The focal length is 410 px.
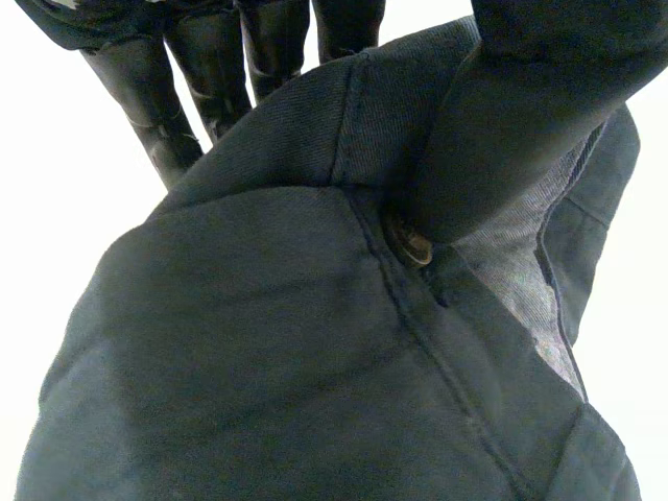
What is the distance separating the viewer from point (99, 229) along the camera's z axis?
536mm

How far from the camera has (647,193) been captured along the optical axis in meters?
0.783

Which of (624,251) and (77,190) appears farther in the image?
(624,251)

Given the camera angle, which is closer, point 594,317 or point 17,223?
point 17,223

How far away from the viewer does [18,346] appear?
49.1cm

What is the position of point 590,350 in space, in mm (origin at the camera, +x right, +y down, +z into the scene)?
(350, 132, 558)

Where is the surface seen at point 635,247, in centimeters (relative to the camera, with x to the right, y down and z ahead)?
(57.6, -1.2, 77.9)

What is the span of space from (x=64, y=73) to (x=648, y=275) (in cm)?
93.3

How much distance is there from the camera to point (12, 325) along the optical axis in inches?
19.40

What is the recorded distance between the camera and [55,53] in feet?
1.814

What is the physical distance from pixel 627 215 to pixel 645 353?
1.352 ft

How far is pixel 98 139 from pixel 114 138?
0.064 feet

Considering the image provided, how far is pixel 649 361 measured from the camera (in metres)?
0.468

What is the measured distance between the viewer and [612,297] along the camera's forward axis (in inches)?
26.18

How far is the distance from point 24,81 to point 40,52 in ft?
0.154

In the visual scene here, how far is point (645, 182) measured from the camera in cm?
78.1
